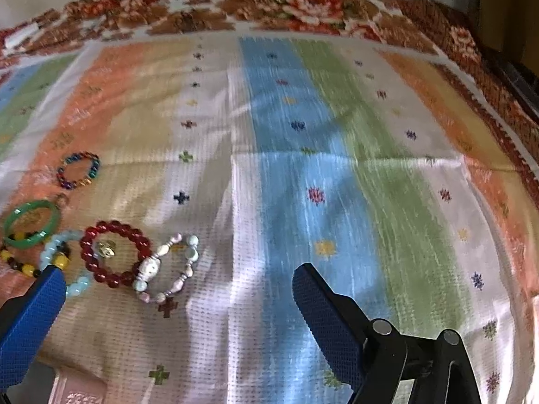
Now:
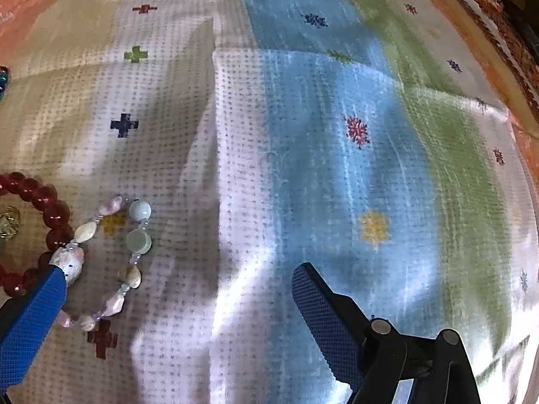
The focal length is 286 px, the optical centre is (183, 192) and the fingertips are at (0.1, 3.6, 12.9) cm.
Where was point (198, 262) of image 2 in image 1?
[222, 265]
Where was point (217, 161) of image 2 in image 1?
[232, 216]
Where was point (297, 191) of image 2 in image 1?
[277, 230]
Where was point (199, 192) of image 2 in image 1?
[223, 231]
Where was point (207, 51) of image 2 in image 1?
[227, 155]
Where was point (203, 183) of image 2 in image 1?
[225, 226]
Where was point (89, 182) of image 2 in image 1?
[161, 227]
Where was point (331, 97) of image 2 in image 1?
[299, 177]
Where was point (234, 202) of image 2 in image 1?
[241, 236]
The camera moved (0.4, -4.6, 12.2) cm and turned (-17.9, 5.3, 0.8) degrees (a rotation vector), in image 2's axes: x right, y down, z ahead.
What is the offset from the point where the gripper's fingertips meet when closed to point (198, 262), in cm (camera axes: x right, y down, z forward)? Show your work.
Match in image 1: (222, 265)
Lens distortion: small
Corrected for the turn = (222, 265) rotated by (17.9, -5.3, -0.8) degrees = (195, 173)
Parallax in y = 173 - 262 = -89 px
Pixels from centre = 173 - 192 = -19 px
Depth = (focal length · move down - pixels from centre · move ahead) / parallax = (286 · (-4.6) - (-19) · 12.2) / (-89) = (-1315.6 - (-231.8)) / (-89) = -1083.8 / (-89) = 12.2 cm
Right of the camera = (x - centre x) · depth / focal length = (198 - 183) · 12.2 / 286 = 0.6 cm
Down from the camera = (y - centre y) · depth / focal length = (262 - 192) · 12.2 / 286 = 3.0 cm
From the fingertips = (right, down, depth) - fingertips = (0.6, 3.0, 12.2) - (0.1, 3.6, 12.9) = (0.5, -0.6, -0.7) cm
Between the fingers? yes
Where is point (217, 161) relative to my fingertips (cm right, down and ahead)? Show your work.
Match in image 1: (232, 216)
Lens distortion: small
Corrected for the turn = (232, 216) rotated by (17.9, -5.3, -0.8) degrees = (205, 125)
Parallax in y = 125 - 161 = -36 px
Pixels from centre = 125 - 192 = -67 px
Depth = (focal length · move down - pixels from centre · move ahead) / parallax = (286 · (-4.6) - (-67) · 12.2) / (-36) = (-1315.6 - (-817.4)) / (-36) = -498.2 / (-36) = 13.8 cm
Right of the camera = (x - centre x) · depth / focal length = (217 - 183) · 13.8 / 286 = 1.6 cm
Down from the camera = (y - centre y) · depth / focal length = (161 - 192) · 13.8 / 286 = -1.5 cm
From the fingertips = (right, down, depth) - fingertips = (1.6, -1.5, 13.8) - (0.1, 3.6, 12.9) = (1.5, -5.1, 0.9) cm
Between the fingers? no
